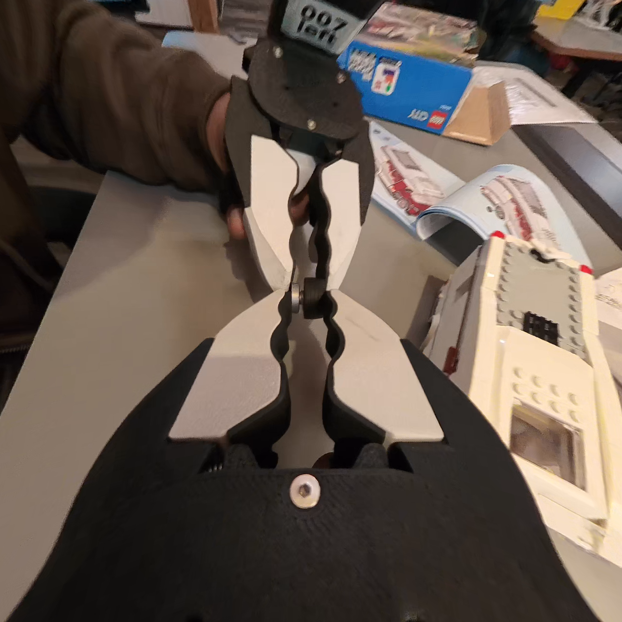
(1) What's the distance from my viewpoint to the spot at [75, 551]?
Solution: 45 millimeters
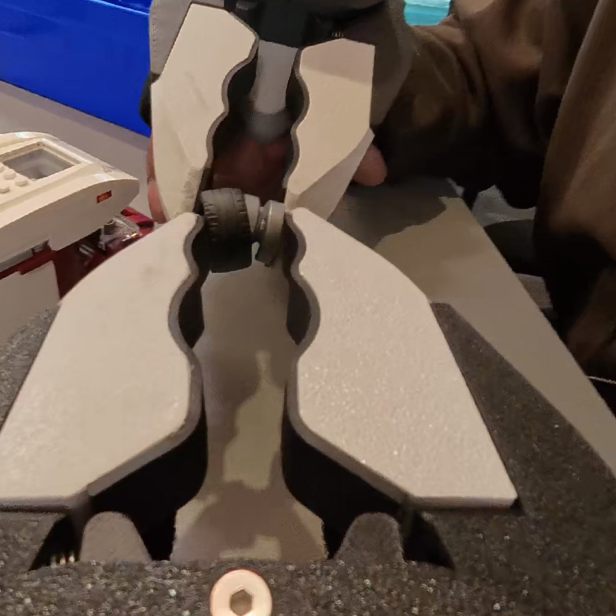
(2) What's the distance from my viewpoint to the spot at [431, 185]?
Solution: 410 millimeters
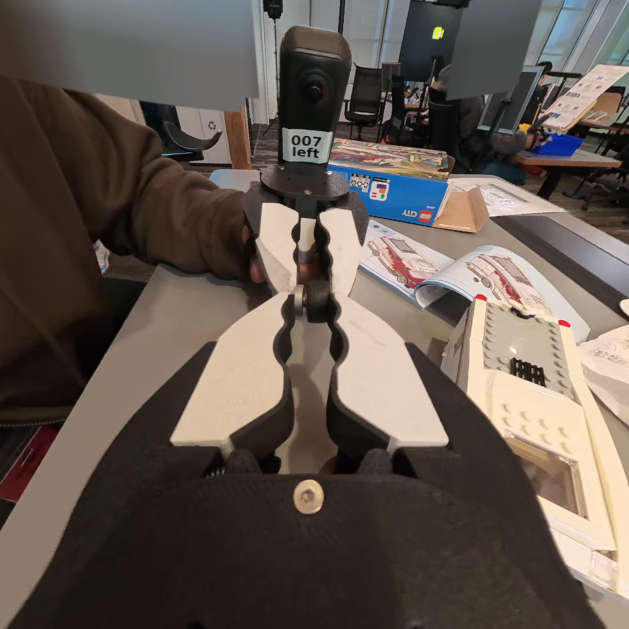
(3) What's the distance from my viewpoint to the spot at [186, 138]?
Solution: 546 millimeters
